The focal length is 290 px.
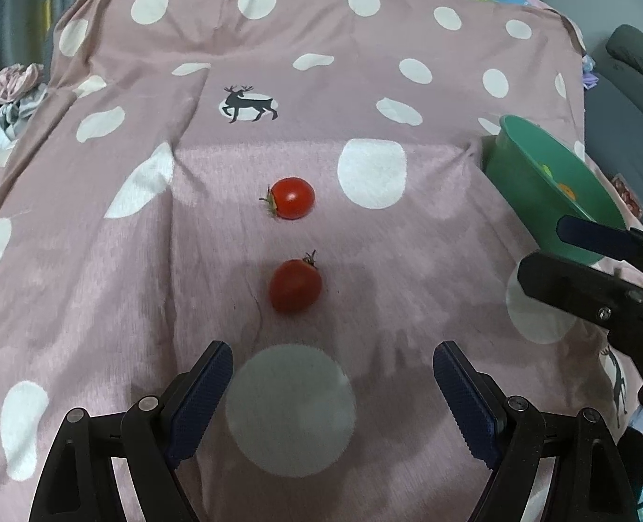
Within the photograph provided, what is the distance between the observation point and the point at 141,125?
9.50 inches

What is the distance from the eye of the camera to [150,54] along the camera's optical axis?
1.091 feet

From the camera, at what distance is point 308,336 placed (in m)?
0.16

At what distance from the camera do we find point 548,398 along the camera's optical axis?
14.1 cm

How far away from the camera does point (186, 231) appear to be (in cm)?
17.2

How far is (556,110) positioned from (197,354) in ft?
2.56

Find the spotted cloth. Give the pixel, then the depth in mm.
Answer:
[102,273], 135 mm

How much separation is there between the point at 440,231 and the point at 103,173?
0.30 metres

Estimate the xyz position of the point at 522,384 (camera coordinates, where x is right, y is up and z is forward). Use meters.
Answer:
(0.138, -0.085, 0.151)

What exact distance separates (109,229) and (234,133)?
0.502 feet

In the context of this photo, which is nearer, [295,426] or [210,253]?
[295,426]

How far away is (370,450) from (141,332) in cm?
12.6

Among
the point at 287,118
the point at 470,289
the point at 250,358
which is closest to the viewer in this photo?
the point at 250,358

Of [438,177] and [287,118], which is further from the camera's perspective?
[287,118]

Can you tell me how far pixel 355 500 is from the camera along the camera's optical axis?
0.11 metres

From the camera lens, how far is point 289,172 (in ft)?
0.70

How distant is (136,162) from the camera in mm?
211

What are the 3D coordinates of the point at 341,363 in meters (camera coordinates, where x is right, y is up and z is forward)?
(0.011, -0.056, 0.151)
